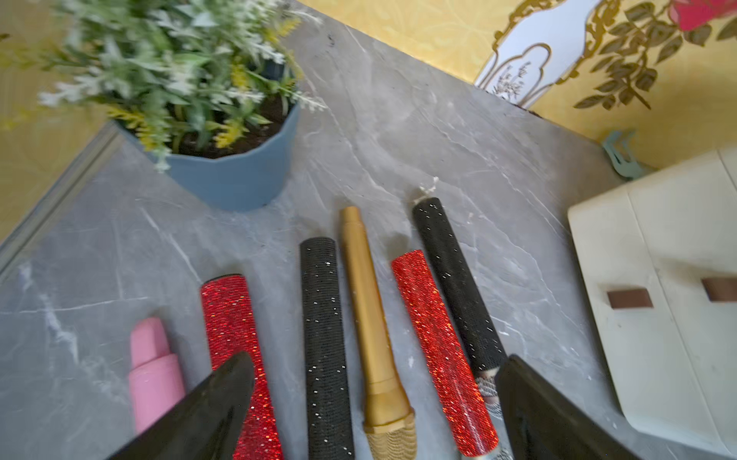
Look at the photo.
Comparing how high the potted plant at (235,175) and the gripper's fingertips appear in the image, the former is higher.
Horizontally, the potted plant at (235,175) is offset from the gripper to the left.
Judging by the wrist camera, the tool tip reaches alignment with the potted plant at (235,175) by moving up.
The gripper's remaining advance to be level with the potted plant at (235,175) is 13.8 centimeters.
